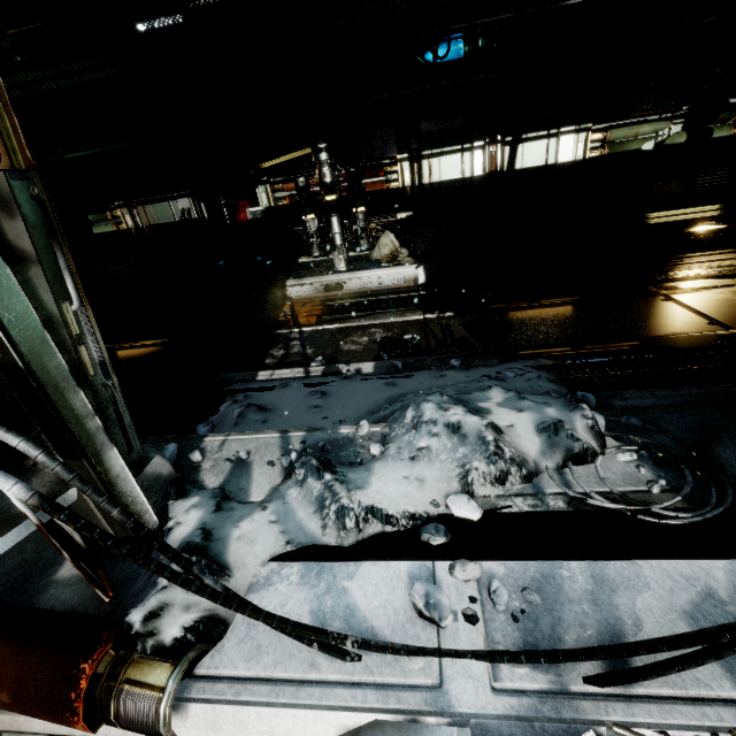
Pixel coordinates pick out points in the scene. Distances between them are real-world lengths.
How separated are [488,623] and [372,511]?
2.52ft

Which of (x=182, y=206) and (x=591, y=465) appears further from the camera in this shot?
(x=182, y=206)

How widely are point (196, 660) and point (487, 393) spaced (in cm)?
259

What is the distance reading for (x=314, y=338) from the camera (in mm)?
6020

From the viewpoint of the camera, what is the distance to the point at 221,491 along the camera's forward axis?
2.55 meters

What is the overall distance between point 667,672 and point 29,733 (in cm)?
258

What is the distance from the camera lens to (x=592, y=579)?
1.71 metres

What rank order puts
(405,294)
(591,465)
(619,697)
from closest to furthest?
(619,697) < (591,465) < (405,294)

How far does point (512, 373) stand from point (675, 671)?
2.88 metres

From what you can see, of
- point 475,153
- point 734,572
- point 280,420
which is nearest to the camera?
point 734,572

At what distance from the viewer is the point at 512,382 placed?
372 cm

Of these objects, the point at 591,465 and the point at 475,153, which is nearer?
the point at 591,465

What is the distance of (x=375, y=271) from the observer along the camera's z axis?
7758 mm

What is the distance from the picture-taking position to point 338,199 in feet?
24.8

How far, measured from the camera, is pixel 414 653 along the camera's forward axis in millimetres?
1543

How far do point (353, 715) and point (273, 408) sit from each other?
3034 millimetres

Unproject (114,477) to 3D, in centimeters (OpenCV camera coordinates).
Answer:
(-141, 61, 205)

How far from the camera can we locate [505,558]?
1.86 meters

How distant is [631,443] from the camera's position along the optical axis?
242cm

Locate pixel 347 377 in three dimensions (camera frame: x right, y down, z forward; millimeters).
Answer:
(-251, 122, 4598)

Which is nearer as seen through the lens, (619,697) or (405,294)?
(619,697)

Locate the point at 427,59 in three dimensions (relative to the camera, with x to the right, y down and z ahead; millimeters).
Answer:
(1084, -5651, 6734)

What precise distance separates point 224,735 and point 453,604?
1.06m
